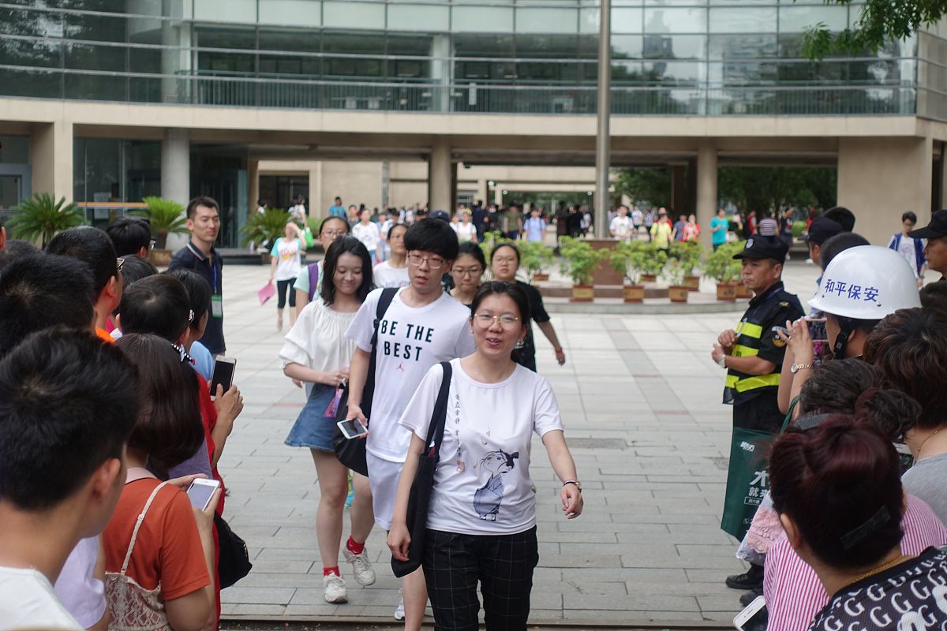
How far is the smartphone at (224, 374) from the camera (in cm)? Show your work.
Opposite edges: (220, 356), (214, 395)
Physical size across the line of sight ≈ 12.5 cm
Size in pixels = √((220 − 214)² + (395 − 356)²) = 39 px
Focal length ≈ 1840 px
Distance = focal length × physical size / size in pixels = 1840 × 12.5 / 39 = 589.7 cm
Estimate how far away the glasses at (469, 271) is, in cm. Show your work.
Opposite edges: (451, 271), (483, 272)
Physical size across the line of sight ≈ 15.9 cm
Size in pixels = √((483 − 451)² + (272 − 271)²) = 32 px
Distance = focal length × physical size / size in pixels = 1840 × 15.9 / 32 = 914.2 cm
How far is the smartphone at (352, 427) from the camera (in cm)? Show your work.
Opposite edges: (338, 429), (367, 429)
Physical size across the line of sight ≈ 11.5 cm
Size in pixels = 367 − 338 = 29 px
Distance = focal length × physical size / size in pixels = 1840 × 11.5 / 29 = 729.7 cm
